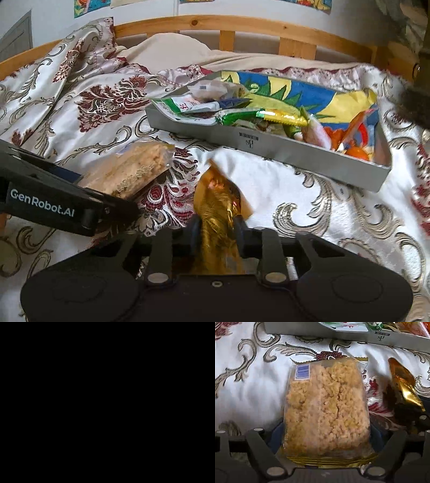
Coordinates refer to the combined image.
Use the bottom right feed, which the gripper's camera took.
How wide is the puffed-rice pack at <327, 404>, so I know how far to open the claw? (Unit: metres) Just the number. 0.069
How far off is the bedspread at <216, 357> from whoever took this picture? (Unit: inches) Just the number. 8.0
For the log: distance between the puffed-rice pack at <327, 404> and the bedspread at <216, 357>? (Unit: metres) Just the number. 0.173
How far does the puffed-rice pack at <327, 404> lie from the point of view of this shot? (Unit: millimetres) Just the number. 141
